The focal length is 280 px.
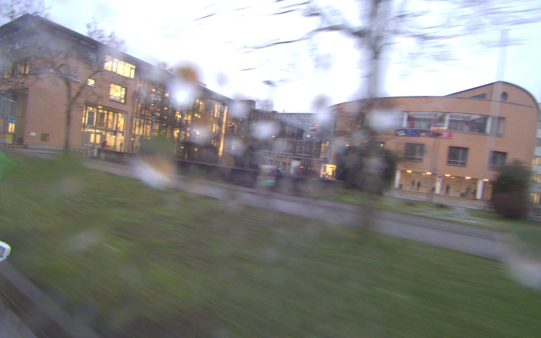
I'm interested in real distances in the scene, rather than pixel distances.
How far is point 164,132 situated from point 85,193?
21617 millimetres

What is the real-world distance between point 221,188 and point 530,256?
33.8 ft

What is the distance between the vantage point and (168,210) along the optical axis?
6753mm

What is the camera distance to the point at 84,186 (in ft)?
28.7

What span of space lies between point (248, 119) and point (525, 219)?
15955 mm

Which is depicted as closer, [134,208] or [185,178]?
[134,208]

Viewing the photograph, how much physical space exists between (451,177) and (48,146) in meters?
52.3

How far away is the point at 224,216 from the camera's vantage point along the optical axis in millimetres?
6525

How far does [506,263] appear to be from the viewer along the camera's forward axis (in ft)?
17.0

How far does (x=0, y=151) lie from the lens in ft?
59.9

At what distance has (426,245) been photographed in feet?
18.9

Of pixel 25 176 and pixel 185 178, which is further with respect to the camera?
pixel 185 178

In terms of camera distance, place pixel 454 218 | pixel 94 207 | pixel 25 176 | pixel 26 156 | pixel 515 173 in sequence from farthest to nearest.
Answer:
pixel 26 156 > pixel 515 173 > pixel 454 218 > pixel 25 176 > pixel 94 207

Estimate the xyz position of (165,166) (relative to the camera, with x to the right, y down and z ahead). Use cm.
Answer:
(-696, -65, 1825)

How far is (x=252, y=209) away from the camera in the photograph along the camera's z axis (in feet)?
25.2

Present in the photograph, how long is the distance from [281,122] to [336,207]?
11.8 meters

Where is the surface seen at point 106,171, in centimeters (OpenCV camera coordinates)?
(-741, -20, 1248)

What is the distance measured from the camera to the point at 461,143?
118ft

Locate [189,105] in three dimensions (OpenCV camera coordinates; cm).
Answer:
(-711, -589, 2396)

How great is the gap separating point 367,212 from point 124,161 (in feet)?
66.6

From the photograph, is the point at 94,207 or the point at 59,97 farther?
the point at 59,97

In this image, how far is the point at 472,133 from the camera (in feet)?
117

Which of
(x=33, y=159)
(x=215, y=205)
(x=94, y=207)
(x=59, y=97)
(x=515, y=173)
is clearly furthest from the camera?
(x=59, y=97)
